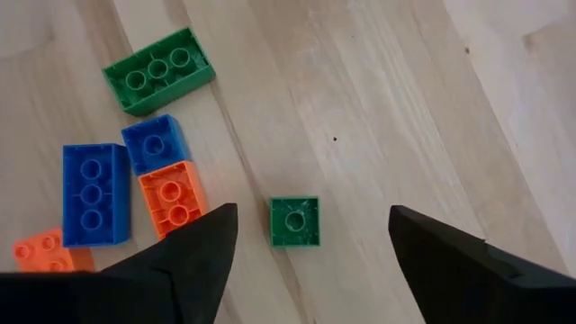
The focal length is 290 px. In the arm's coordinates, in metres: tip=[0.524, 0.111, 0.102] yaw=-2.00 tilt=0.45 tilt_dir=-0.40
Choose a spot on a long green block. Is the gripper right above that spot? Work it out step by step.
Long green block: pixel (159, 70)
Where the gripper would land: (307, 203)
Offset right in the image ~ -0.101 m
Offset up in the image ~ 0.090 m
Image right, in the arm's axes = (cos(yaw), sin(yaw)) = (cos(-2.00), sin(-2.00)) = (-0.416, -0.909)
Image up, in the arm's axes = (-sin(yaw), cos(yaw)) = (0.909, -0.416)
Move = offset right * image right + offset up * image up = -0.101 * (-0.416, -0.909) + 0.090 * (0.909, -0.416) = (0.124, 0.054) m
Target = tip + move = (0.524, 0.111) + (0.124, 0.054) = (0.648, 0.165) m
Distance to move = sqrt(0.124**2 + 0.054**2) = 0.135 m
Lined up (within 0.02 m)? 0.135 >= 0.02, so no
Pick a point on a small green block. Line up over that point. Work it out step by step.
Small green block: pixel (294, 221)
Where the gripper would land: (307, 203)
Offset right in the image ~ -0.008 m
Offset up in the image ~ -0.013 m
Image right, in the arm's axes = (cos(yaw), sin(yaw)) = (cos(-2.00), sin(-2.00)) = (-0.416, -0.909)
Image up, in the arm's axes = (-sin(yaw), cos(yaw)) = (0.909, -0.416)
Move = offset right * image right + offset up * image up = -0.008 * (-0.416, -0.909) + (-0.013) * (0.909, -0.416) = (-0.008, 0.013) m
Target = tip + move = (0.524, 0.111) + (-0.008, 0.013) = (0.516, 0.124) m
Distance to move = sqrt((-0.008)**2 + 0.013**2) = 0.015 m
Lined up before the move (within 0.02 m)? 0.015 < 0.02, so yes
